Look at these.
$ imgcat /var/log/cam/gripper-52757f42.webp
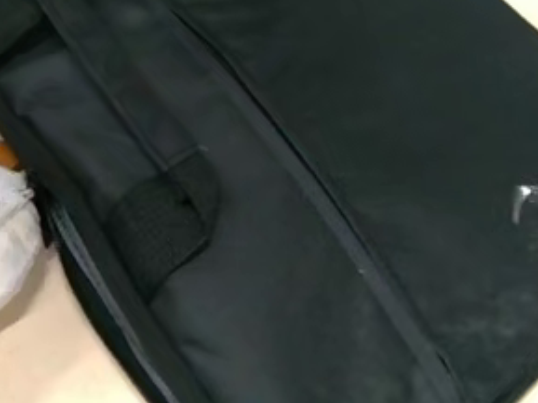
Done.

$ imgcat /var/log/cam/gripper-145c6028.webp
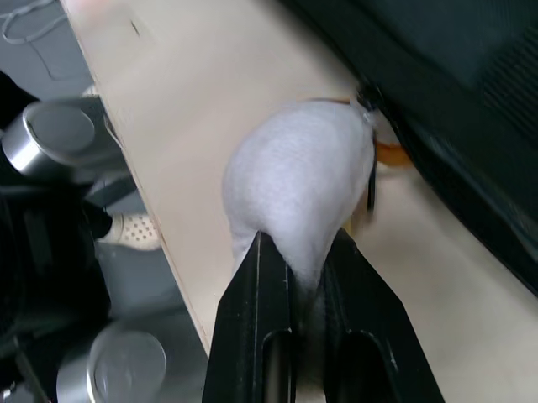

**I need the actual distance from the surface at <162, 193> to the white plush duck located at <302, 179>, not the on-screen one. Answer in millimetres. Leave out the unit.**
105

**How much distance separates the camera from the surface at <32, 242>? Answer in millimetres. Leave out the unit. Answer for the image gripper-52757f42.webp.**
295

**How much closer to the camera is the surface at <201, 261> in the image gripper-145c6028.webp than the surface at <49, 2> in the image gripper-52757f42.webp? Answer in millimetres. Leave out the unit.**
190

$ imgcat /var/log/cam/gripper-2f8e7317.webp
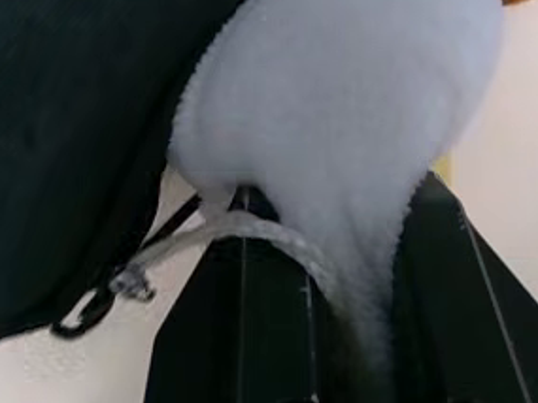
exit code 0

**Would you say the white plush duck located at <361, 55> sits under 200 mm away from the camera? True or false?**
true

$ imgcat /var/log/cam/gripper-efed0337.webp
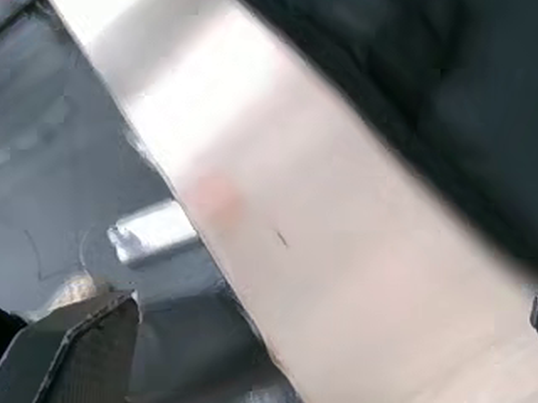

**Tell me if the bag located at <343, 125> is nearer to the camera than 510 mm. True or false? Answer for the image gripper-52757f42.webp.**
true

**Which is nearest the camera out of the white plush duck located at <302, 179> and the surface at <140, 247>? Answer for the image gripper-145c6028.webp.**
white plush duck located at <302, 179>

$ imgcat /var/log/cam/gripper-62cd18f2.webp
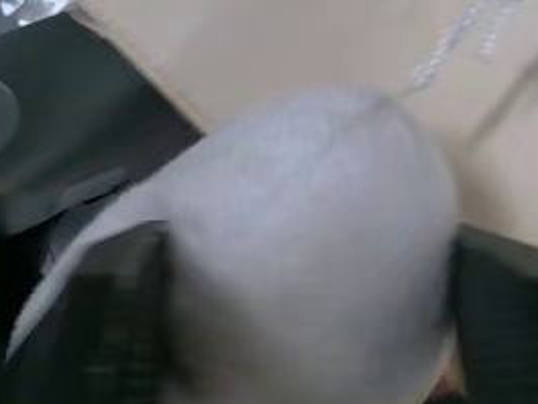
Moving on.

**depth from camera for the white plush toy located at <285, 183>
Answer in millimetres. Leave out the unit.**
89

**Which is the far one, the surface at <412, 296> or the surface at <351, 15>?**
surface at <351, 15>

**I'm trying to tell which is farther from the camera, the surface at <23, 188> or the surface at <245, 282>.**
surface at <23, 188>

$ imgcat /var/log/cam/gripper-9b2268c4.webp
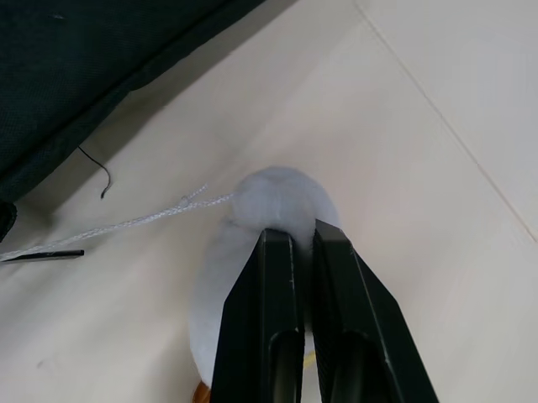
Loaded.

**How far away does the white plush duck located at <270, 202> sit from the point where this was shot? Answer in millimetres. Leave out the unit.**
90

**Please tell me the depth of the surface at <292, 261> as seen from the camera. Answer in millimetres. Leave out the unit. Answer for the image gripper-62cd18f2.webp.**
87

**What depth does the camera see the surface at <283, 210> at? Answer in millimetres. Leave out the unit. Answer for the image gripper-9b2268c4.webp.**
86

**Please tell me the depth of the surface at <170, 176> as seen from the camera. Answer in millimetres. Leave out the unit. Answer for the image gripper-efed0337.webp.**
336

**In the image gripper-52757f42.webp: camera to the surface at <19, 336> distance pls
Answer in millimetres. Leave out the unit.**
283

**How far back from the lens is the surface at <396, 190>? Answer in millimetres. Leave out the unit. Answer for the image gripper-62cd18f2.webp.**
91

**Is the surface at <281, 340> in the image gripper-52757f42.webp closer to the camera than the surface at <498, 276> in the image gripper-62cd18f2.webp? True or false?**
false

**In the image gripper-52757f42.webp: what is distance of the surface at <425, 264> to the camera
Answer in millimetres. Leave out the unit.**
299

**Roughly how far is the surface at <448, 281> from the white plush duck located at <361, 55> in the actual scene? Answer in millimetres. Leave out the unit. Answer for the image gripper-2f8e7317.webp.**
26

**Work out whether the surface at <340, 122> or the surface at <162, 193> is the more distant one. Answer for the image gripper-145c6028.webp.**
surface at <162, 193>

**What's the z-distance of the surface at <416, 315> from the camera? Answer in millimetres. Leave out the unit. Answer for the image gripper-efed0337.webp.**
251

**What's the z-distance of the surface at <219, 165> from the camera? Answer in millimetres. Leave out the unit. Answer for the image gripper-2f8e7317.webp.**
83

